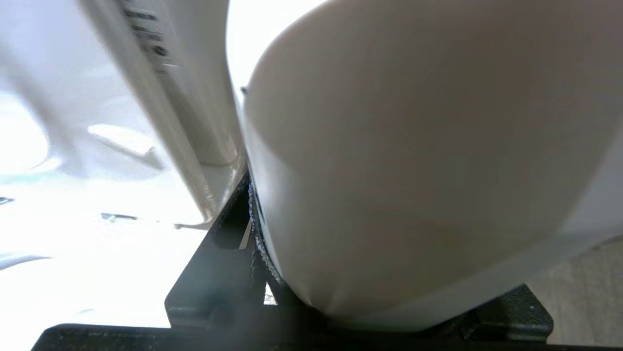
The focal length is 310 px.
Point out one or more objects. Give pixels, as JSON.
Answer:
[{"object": "big white bottle", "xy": [413, 171]}]

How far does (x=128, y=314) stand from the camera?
0.35 metres

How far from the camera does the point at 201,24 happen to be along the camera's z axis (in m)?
0.23

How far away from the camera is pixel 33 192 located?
33.9 cm

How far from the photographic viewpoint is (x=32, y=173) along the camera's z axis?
299 millimetres

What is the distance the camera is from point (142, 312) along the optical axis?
1.166 ft

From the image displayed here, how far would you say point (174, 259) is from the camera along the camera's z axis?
1.243ft

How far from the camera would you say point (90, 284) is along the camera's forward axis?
363 mm

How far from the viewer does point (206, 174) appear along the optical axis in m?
0.35
